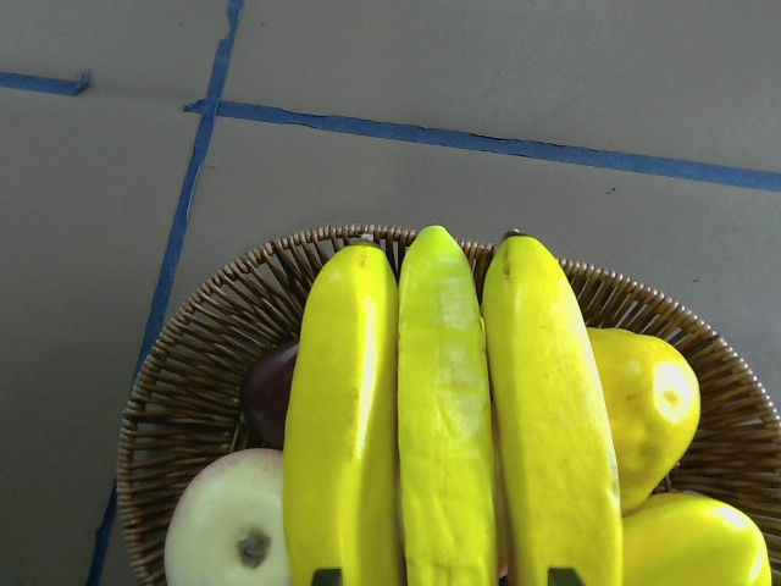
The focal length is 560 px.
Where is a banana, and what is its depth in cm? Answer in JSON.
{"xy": [557, 454], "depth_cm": 14.9}
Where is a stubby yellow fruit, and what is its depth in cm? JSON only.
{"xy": [649, 381], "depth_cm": 21.7}
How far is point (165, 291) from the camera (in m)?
0.335
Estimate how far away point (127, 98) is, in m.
0.357
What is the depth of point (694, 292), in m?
0.299
